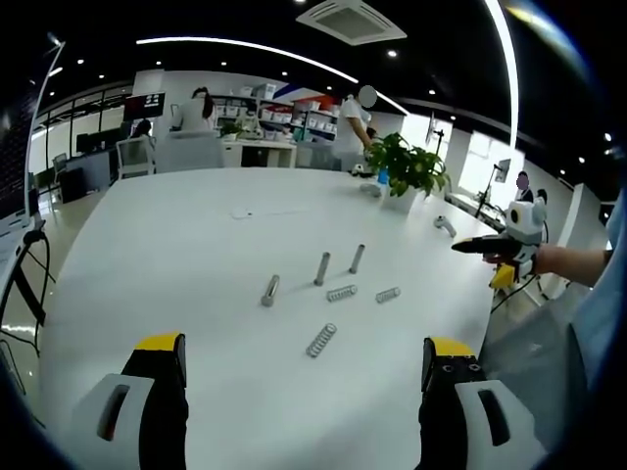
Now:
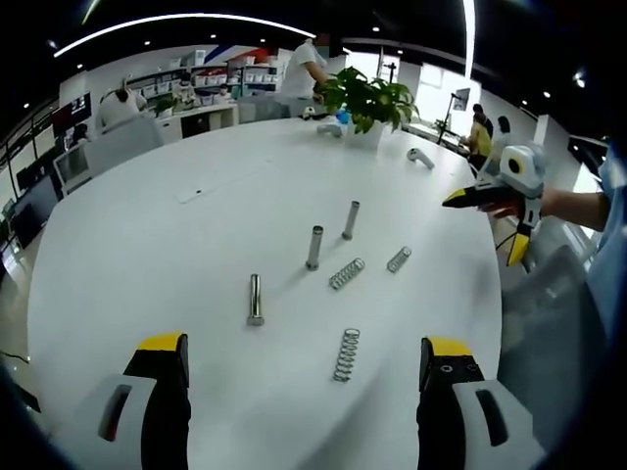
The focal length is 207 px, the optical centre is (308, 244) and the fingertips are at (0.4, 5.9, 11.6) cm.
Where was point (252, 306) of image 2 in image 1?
[268, 292]
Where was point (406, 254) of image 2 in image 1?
[395, 293]
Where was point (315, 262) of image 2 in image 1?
[321, 281]
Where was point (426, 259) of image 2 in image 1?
[415, 301]
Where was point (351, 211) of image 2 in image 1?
[358, 251]
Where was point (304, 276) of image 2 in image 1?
[309, 287]
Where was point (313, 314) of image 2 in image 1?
[308, 311]
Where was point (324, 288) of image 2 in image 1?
[322, 298]
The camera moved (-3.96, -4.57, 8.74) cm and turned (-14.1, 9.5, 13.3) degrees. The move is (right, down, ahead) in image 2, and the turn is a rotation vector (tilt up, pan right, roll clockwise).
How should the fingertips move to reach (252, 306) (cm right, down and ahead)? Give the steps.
Match in image 1: (268, 292)
Lens distortion: small
With the camera's turn undone = (268, 292) rotated by (14.1, -9.5, -13.3) degrees = (240, 253)
Parallax in y = 253 − 306 = -53 px
Pixels from centre = 253 − 244 = 9 px
Depth = (focal length × move down − pixels from centre × move ahead) ÷ parallax = (207 × (-4.57) − 9 × 8.74) ÷ (-53) = (-945.99 − 78.66) ÷ (-53) = -1024.65 ÷ (-53) = 19.3 cm
Right of the camera ≈ -5.5 cm
Down from the camera ≈ 6.2 cm
From the fingertips = (right, down, depth) − fingertips = (-5.5, 6.2, 19.3) − (0.4, 5.9, 11.6) = (-5.9, 0.3, 7.7) cm
Would the fingertips close on that exact spot? no
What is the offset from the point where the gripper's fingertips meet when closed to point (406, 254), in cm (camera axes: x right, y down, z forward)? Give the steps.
Match in image 1: (395, 293)
Lens distortion: small
With the camera's turn undone = (395, 293) rotated by (14.1, -9.5, -13.3) degrees = (359, 224)
Parallax in x = 359 − 406 = -47 px
Pixels from centre = 359 − 308 = 51 px
Depth = (focal length × move right − pixels from centre × move ahead) ÷ parallax = (207 × (-3.96) − 51 × 8.74) ÷ (-47) = (-819.72 − 445.74) ÷ (-47) = -1265.46 ÷ (-47) = 26.9 cm
Right of the camera ≈ 13.7 cm
Down from the camera ≈ 1.4 cm
From the fingertips = (right, down, depth) − fingertips = (13.7, 1.4, 26.9) − (0.4, 5.9, 11.6) = (13.3, -4.5, 15.3) cm
Would the fingertips close on that exact spot? no
